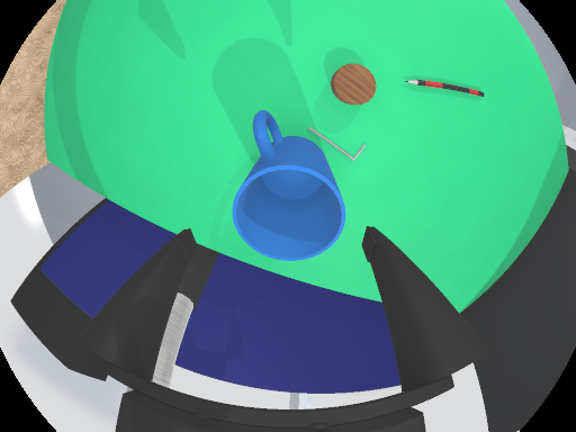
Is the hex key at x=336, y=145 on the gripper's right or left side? right
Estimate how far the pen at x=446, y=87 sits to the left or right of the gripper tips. 20 cm to the right
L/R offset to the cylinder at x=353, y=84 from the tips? 7 cm to the right
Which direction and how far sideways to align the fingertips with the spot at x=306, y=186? 3 cm to the right
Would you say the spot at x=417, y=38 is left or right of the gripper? right
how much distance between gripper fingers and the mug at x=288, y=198 roughly 14 cm
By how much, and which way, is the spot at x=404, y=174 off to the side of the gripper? 16 cm to the right
